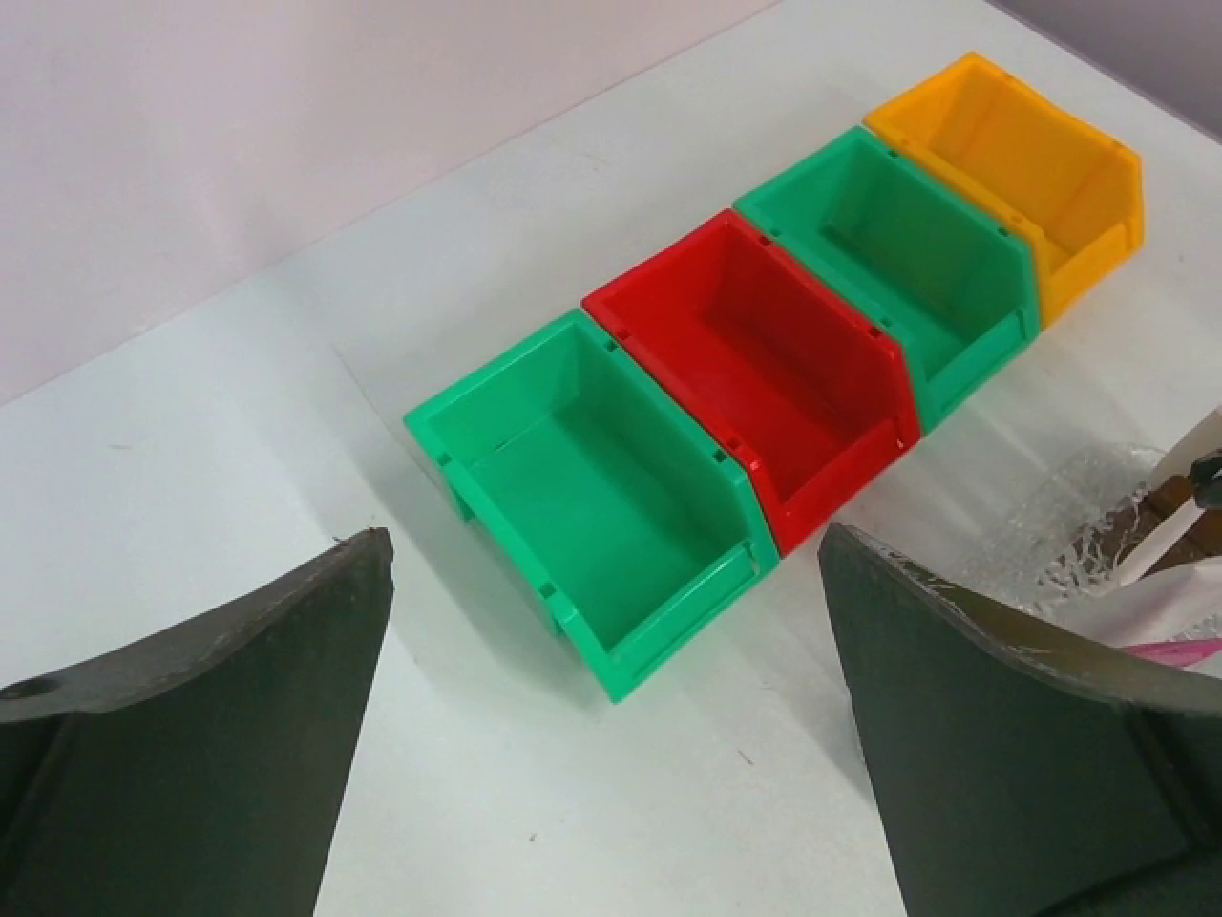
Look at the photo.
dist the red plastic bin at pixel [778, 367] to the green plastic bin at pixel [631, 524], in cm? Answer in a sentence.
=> It comes to 15 cm.
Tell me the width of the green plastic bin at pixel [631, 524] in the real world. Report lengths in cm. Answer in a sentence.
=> My estimate is 12 cm.
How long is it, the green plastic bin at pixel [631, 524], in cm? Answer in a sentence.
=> My estimate is 19 cm.
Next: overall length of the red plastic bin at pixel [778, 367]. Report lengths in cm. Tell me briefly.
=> Maybe 18 cm.
